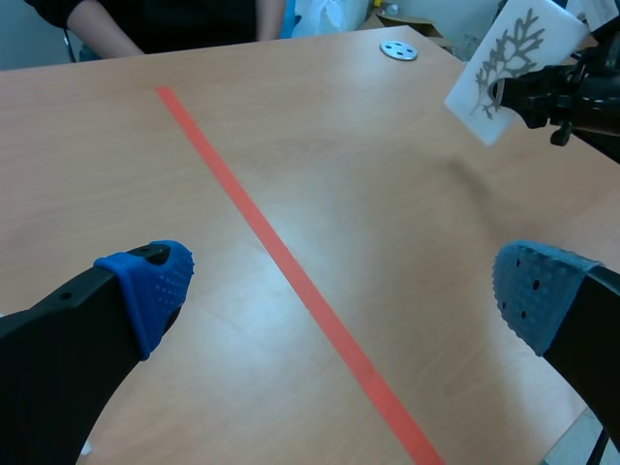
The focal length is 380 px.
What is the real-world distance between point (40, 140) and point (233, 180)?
0.710 feet

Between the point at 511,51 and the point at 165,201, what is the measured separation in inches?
16.00

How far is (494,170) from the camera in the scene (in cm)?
52.1

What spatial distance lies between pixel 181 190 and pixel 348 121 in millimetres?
255

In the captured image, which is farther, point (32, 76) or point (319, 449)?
point (32, 76)

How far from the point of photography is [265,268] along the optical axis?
14.30 inches

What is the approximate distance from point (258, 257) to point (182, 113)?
0.240 m

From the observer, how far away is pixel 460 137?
0.556 metres

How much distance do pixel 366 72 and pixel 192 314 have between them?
495 millimetres

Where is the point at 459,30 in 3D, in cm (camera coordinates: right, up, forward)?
(68.0, 97.5, 175.3)

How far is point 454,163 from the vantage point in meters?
0.515

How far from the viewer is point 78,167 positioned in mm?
402

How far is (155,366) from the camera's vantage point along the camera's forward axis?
29.2 centimetres

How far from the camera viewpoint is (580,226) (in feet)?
1.570

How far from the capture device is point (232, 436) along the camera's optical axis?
0.892 ft

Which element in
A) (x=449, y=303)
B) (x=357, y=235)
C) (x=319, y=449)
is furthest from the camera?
(x=357, y=235)

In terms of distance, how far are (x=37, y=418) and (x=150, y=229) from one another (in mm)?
325

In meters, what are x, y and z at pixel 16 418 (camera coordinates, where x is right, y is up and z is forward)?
(-0.049, -0.029, 0.062)

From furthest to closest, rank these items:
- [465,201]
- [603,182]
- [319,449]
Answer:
[603,182], [465,201], [319,449]

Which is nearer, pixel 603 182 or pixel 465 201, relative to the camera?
pixel 465 201

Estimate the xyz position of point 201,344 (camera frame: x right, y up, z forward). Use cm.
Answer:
(-9.0, -8.5, 30.9)

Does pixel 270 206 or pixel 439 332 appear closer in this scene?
pixel 439 332

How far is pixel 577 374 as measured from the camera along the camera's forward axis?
85mm
